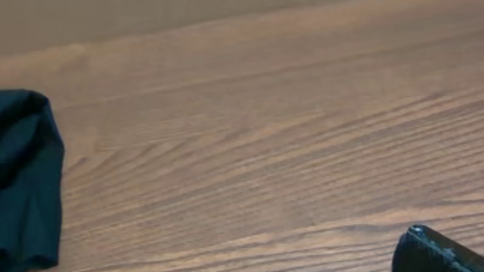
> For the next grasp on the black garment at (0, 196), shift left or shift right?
Hmm, left.
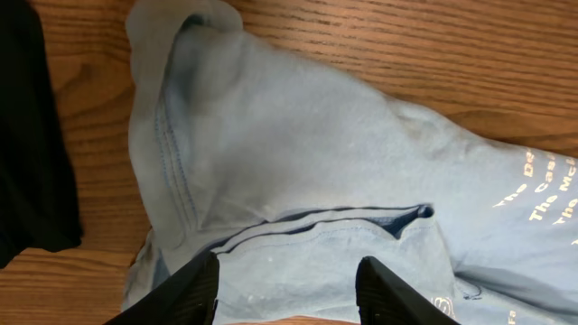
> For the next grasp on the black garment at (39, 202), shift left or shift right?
Hmm, left.
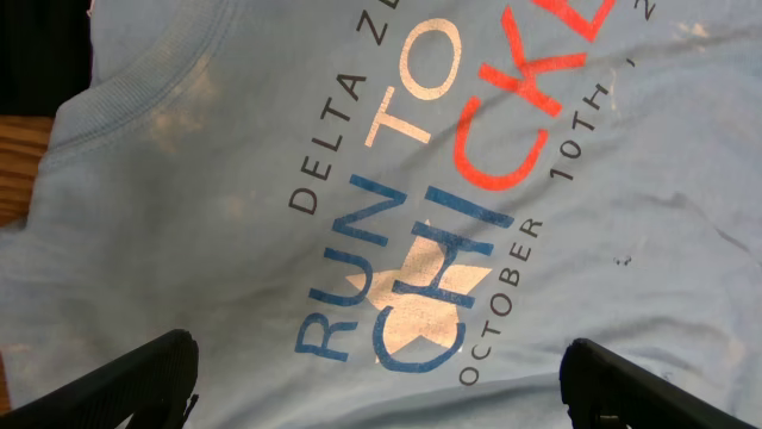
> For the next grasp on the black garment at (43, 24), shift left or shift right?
Hmm, left.
